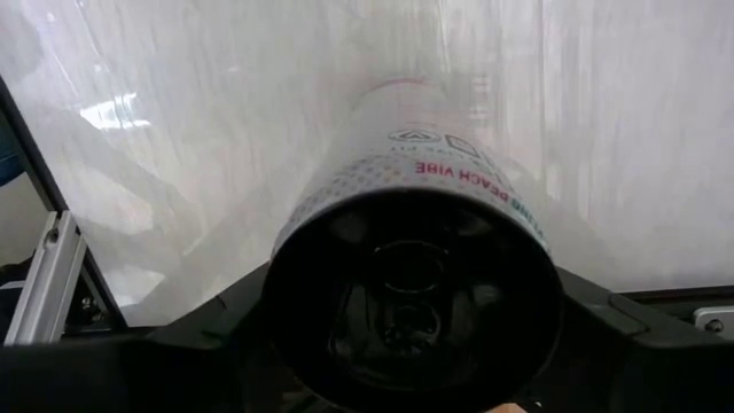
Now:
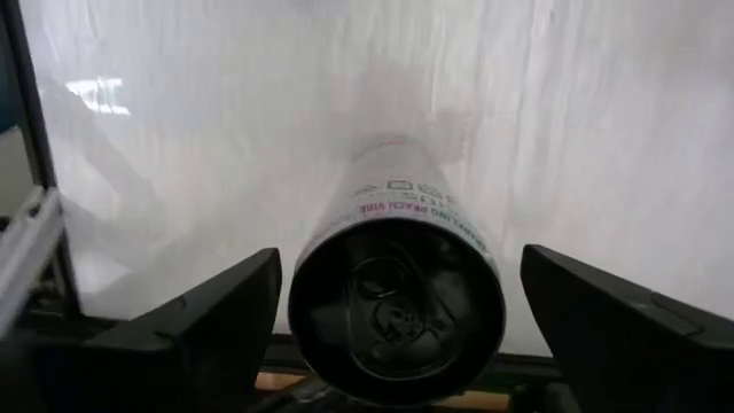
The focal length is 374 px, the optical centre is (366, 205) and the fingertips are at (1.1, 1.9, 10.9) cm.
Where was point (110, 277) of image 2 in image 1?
[145, 288]
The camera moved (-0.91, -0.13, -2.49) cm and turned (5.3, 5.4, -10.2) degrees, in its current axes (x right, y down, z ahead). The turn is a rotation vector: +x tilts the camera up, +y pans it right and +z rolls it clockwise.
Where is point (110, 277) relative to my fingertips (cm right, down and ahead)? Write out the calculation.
Same point in image 1: (145, 288)
Lens distortion: small
With the camera's turn undone = (145, 288) rotated by (-5.3, -5.4, 10.2) degrees = (73, 284)
Parallax in x = 73 - 110 = -37 px
Pixels from centre = 73 - 366 = -293 px
Depth = (focal length × move right - pixels from centre × move ahead) / parallax = (374 × (-0.91) - (-293) × (-2.49)) / (-37) = (-340.34 - 729.57) / (-37) = -1069.91 / (-37) = 28.9 cm
Right of the camera ≈ -20.0 cm
Down from the camera ≈ 5.6 cm
Offset = (right, down, depth) - fingertips = (-20.0, 5.6, 28.9) - (1.1, 1.9, 10.9) = (-21.1, 3.7, 18.0) cm
Is that point where the fingertips would close? no
